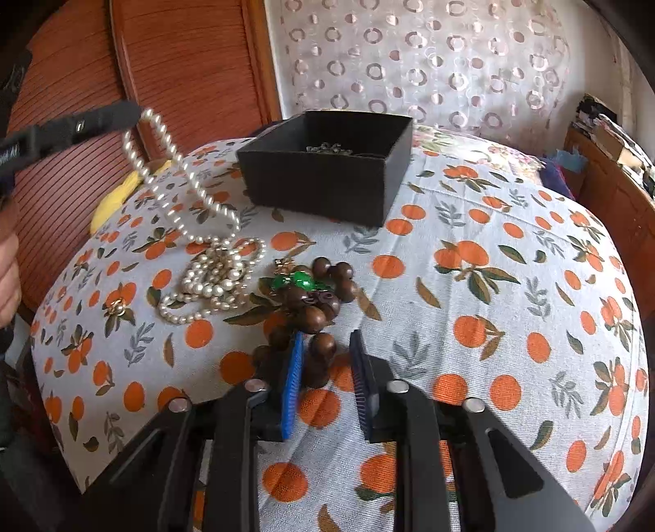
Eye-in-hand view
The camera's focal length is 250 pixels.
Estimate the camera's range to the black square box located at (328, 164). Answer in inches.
6.3
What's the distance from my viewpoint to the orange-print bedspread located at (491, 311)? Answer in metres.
0.131
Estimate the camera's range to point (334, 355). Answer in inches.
5.0
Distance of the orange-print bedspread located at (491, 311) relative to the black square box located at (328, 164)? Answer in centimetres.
14.4
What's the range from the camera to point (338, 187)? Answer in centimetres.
17.1
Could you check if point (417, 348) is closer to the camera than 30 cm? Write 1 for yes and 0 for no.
1
